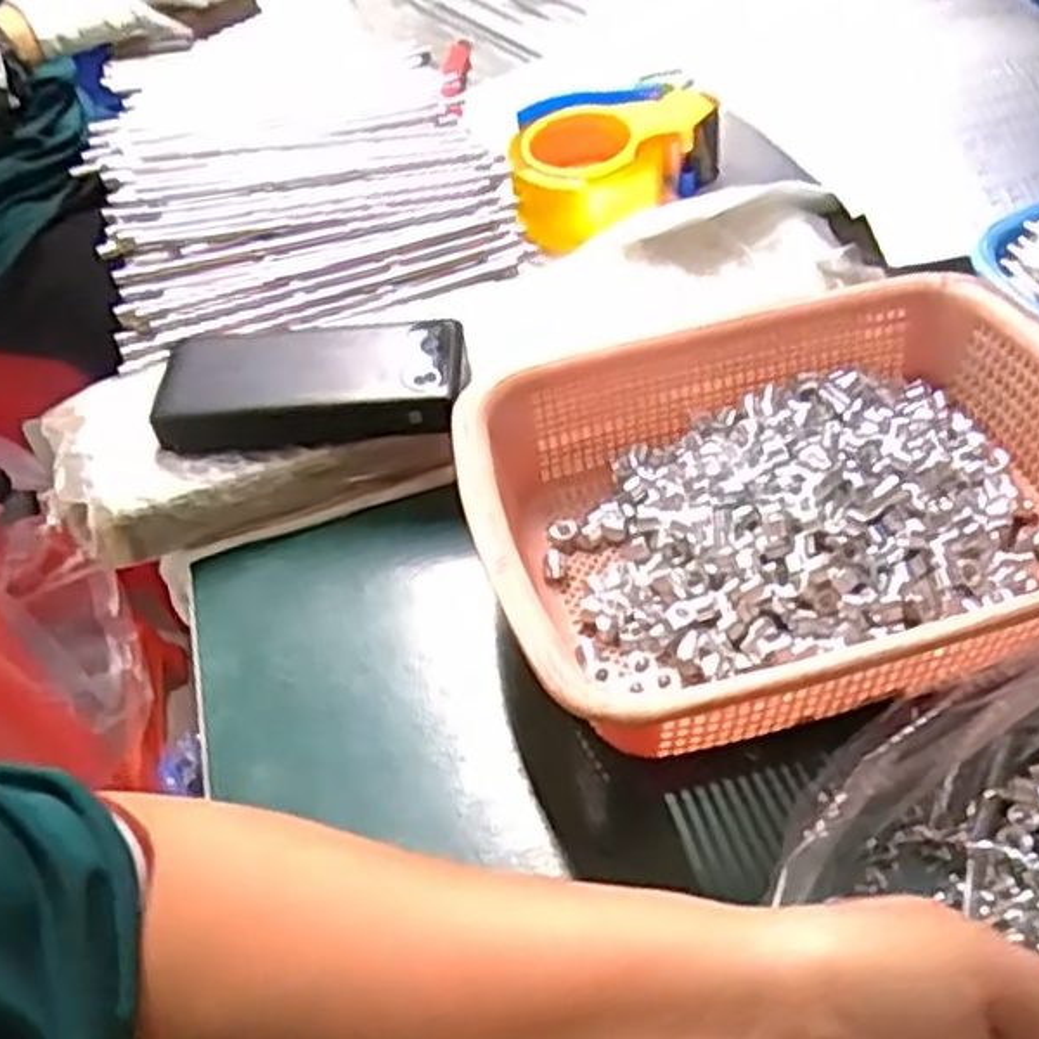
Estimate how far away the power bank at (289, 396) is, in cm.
56.3
